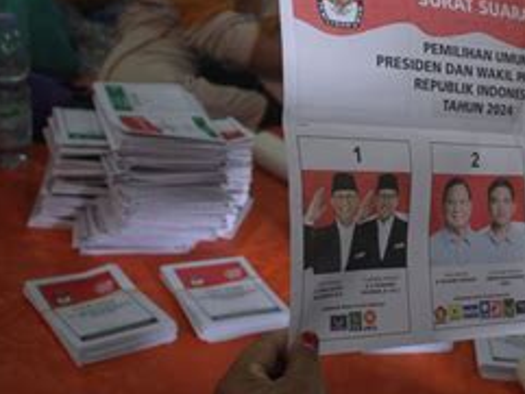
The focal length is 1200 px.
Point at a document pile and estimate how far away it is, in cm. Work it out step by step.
Location: (144, 173)
Edge pixels: (46, 175), (251, 170)
Size in the image = √((251 - 46)² + (175 - 170)²) = 205 px
Real size ≈ 23.7 cm
Distance = focal length × real size / size in the image = 1200 × 23.7 / 205 = 138.7 cm
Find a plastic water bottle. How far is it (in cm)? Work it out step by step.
Location: (7, 92)
Edge pixels: (3, 14), (9, 166)
Size in the image = √((9 - 3)² + (166 - 14)²) = 152 px
Real size ≈ 19.8 cm
Distance = focal length × real size / size in the image = 1200 × 19.8 / 152 = 156.3 cm
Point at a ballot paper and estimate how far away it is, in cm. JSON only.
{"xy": [447, 133], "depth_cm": 103.2}
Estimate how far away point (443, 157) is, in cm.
102.6
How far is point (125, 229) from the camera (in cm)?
134.8
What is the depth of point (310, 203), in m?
0.97
